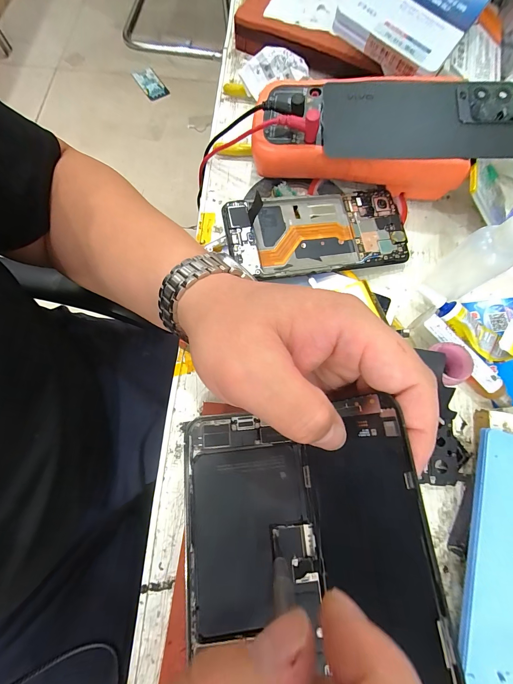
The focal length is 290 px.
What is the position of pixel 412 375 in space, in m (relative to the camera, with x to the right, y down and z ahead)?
(0.064, 0.014, 0.120)

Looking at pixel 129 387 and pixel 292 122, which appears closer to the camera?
pixel 292 122

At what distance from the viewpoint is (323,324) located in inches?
4.89

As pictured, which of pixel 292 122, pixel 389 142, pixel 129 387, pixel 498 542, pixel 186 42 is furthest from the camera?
pixel 186 42

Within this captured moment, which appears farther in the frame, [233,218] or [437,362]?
[233,218]

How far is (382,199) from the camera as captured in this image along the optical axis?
25.9 cm

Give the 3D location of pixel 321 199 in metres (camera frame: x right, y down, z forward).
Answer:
(0.057, -0.124, 0.254)

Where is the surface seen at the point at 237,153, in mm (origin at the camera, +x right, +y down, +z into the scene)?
(-19, -189, 294)

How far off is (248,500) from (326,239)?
0.207 meters

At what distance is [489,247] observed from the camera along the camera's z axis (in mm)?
197

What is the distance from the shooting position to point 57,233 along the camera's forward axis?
0.819ft

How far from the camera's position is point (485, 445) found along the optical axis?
199mm

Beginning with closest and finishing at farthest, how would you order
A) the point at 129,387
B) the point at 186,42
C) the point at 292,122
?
1. the point at 292,122
2. the point at 129,387
3. the point at 186,42

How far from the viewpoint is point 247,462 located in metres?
0.178

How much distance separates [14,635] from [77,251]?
0.426 metres

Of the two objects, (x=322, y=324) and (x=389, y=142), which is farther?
(x=389, y=142)

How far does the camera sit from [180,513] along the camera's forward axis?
0.676ft

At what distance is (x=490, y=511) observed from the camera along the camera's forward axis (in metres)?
0.190

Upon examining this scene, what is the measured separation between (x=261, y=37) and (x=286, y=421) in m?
0.410

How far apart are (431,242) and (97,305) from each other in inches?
15.12

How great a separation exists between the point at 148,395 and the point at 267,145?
312 mm

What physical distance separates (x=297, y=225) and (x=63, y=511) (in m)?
0.348

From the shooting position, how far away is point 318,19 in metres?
0.315
